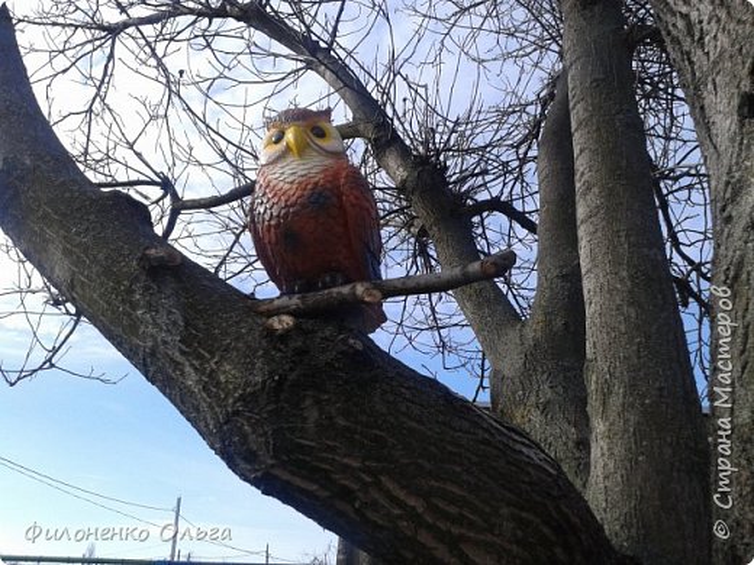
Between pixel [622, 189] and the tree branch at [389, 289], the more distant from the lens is pixel [622, 189].
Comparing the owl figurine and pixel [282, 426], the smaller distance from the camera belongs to pixel [282, 426].
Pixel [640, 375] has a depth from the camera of 2.35 metres.
